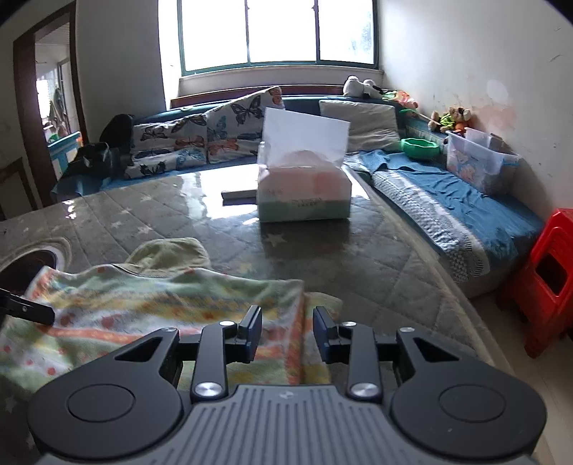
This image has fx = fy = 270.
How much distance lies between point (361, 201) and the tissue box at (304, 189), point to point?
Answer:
11.4 centimeters.
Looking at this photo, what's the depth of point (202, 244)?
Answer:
31.2 centimeters.
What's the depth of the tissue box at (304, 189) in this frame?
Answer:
31.5 centimeters.
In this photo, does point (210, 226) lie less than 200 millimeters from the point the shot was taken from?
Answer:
No.
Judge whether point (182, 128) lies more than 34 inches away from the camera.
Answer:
Yes.
